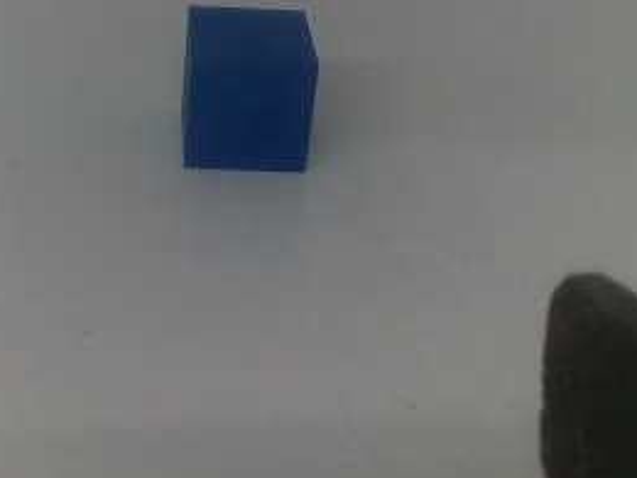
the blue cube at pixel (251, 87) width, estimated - 5 cm.
